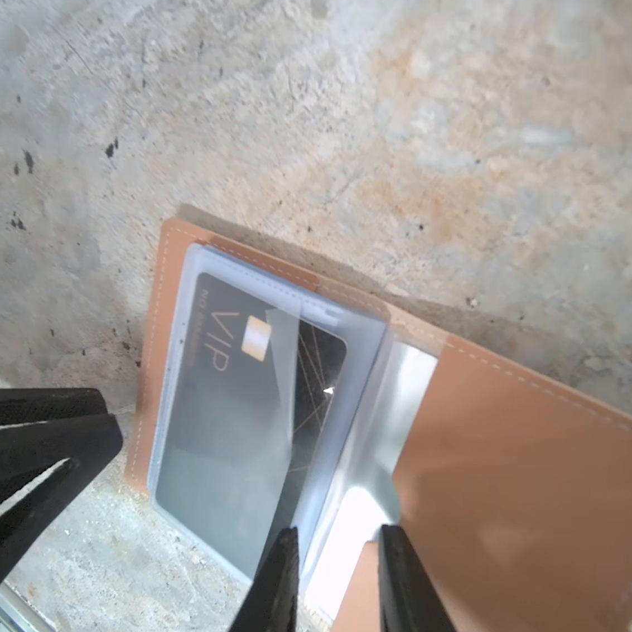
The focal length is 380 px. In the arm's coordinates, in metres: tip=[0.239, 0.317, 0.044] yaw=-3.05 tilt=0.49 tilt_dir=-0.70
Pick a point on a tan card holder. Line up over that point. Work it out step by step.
Tan card holder: pixel (555, 500)
Going straight down, the gripper lands at: (376, 482)
Gap right in the picture ≈ 0.050 m
Gap up in the picture ≈ 0.010 m, ignoring height (the point only appears below the landing spot because of the viewpoint)
Picture right, in the arm's axes = (cos(yaw), sin(yaw)) = (cos(-3.05), sin(-3.05)) = (-0.996, -0.091)
Picture up, in the arm's axes = (-sin(yaw), cos(yaw)) = (0.091, -0.996)
Move = gap right * picture right + gap up * picture up = 0.050 * (-0.996, -0.091) + 0.010 * (0.091, -0.996) = (-0.049, -0.015) m
Goal = tip + move = (0.239, 0.317) + (-0.049, -0.015) = (0.190, 0.302) m
Length of the move = sqrt((-0.049)^2 + (-0.015)^2) = 0.051 m
Lined up before the move (within 0.02 m)? 0.051 >= 0.02, so no
